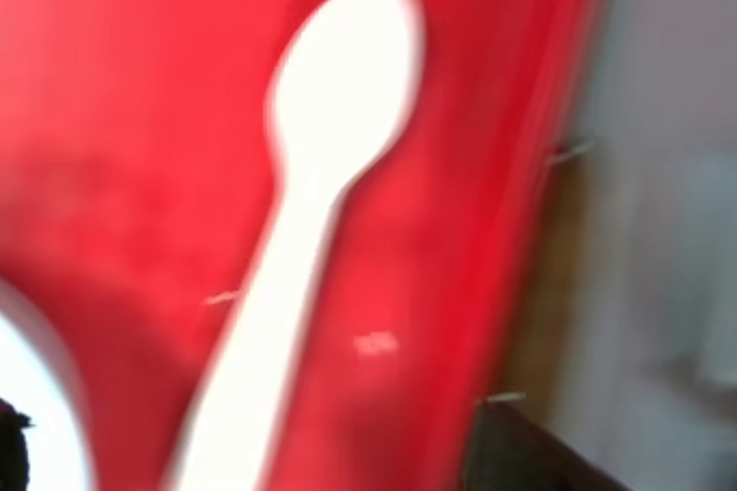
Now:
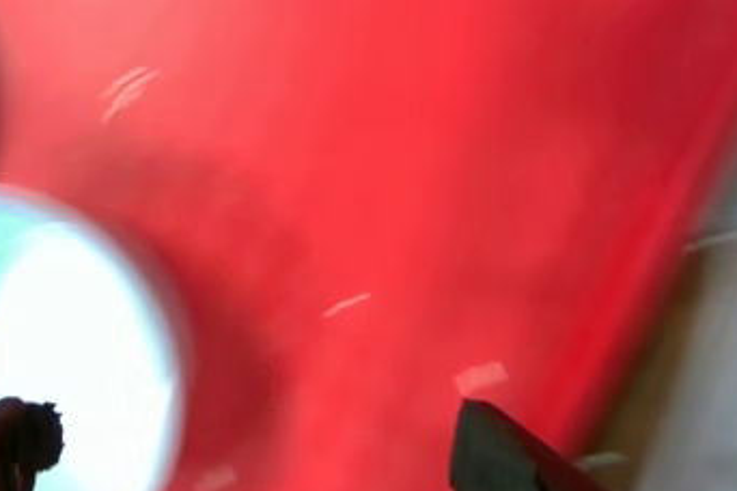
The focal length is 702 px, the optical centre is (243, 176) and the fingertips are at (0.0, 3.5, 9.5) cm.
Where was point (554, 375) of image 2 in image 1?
[450, 326]
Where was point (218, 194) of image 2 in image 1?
[57, 195]
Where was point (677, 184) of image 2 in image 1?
[536, 100]
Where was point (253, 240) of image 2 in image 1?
[108, 239]
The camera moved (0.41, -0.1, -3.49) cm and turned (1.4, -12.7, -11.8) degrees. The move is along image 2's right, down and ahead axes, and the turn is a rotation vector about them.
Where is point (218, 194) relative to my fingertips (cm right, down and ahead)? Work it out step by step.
Match in image 1: (57, 195)
Lens distortion: small
Without the rotation = (57, 195) rotated by (-1.4, 12.7, 11.8) degrees = (214, 190)
Parallax in x = 214 − 218 = -4 px, too small to triangulate
Estimated depth ≈ 23.5 cm
Right of the camera = (x − centre x) × depth / focal length = (218 − 243) × 23.5 / 702 = -0.8 cm
Down from the camera = (y − centre y) × depth / focal length = (194 − 176) × 23.5 / 702 = 0.6 cm
From the fingertips = (right, down, depth) − fingertips = (-0.8, 0.6, 23.5) − (0.0, 3.5, 9.5) = (-0.8, -2.9, 14.0) cm
Between the fingers? no
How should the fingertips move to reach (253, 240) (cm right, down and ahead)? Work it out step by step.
Match in image 1: (108, 239)
Lens distortion: small
Without the rotation = (108, 239) rotated by (-1.4, 12.7, 11.8) degrees = (252, 242)
Parallax in y = 242 − 240 = 2 px, too small to triangulate
Estimated depth ≈ 23.3 cm
Right of the camera = (x − centre x) × depth / focal length = (253 − 243) × 23.3 / 702 = 0.3 cm
Down from the camera = (y − centre y) × depth / focal length = (240 − 176) × 23.3 / 702 = 2.1 cm
From the fingertips = (right, down, depth) − fingertips = (0.3, 2.1, 23.3) − (0.0, 3.5, 9.5) = (0.3, -1.4, 13.8) cm
Between the fingers? no
